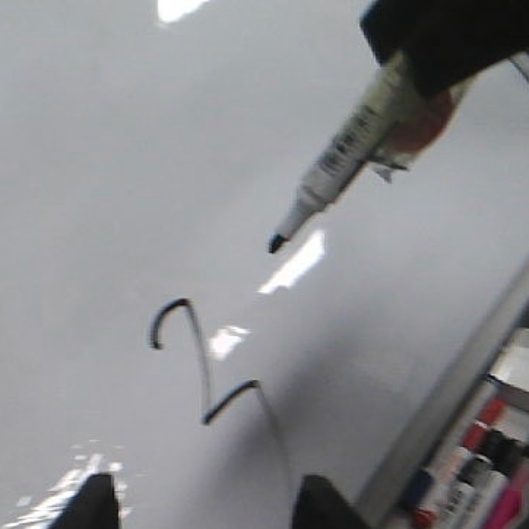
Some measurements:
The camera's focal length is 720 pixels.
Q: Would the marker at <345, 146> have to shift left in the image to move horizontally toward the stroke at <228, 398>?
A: yes
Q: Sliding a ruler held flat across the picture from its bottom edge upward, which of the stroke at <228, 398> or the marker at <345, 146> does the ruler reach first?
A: the stroke
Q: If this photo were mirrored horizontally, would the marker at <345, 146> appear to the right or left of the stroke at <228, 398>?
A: left
